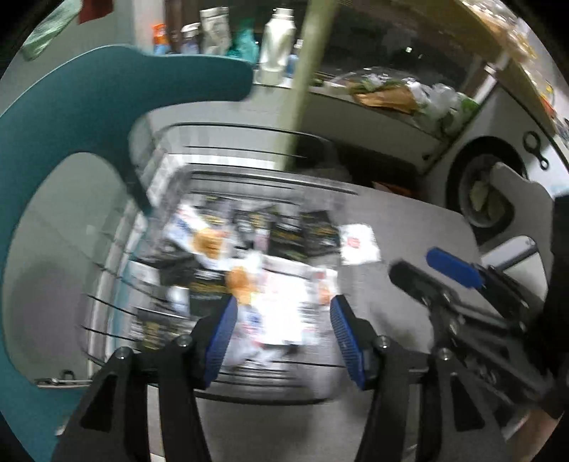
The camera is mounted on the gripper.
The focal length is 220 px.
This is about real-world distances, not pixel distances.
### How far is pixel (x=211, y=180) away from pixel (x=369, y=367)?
~13.3 inches

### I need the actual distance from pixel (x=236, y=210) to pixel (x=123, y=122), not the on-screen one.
The distance is about 8.4 inches.

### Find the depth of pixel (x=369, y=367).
Roughly 2.7 inches.

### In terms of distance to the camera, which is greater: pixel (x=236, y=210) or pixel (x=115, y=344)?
Probably pixel (x=236, y=210).

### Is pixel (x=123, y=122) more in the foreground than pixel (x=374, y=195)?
yep

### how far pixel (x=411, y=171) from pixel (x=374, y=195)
Estimated: 32.1 inches.

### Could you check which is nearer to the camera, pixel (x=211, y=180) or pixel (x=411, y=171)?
Pixel (x=211, y=180) is the nearer one.

